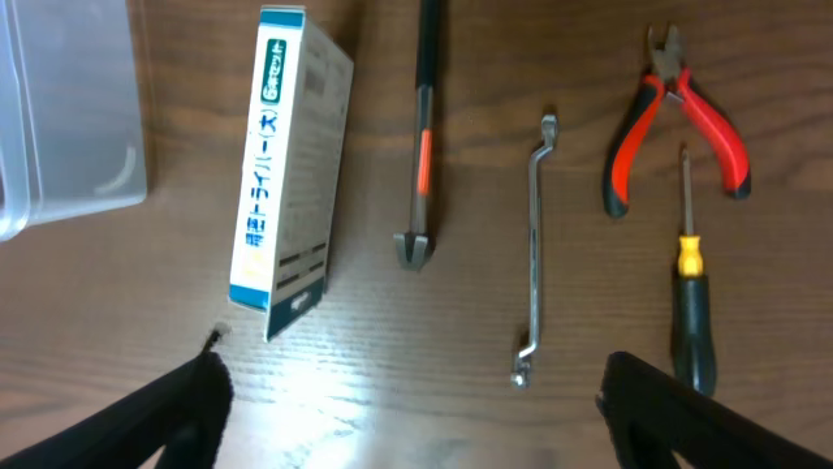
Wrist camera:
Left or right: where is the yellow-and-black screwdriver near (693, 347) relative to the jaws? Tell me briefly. Right.
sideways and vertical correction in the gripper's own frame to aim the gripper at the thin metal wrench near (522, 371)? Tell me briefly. Move 67 millimetres to the right and 115 millimetres down.
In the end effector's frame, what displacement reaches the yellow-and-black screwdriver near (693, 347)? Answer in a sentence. It's 164 millimetres to the right, 92 millimetres down and 125 millimetres forward.
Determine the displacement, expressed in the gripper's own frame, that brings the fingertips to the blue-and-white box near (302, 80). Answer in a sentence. It's 50 millimetres to the left, 55 millimetres up and 126 millimetres forward.
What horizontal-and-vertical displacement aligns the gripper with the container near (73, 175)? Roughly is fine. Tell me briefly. That's 163 millimetres to the left and 13 millimetres up.
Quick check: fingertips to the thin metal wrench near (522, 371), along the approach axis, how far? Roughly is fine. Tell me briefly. About 130 millimetres, forward only.
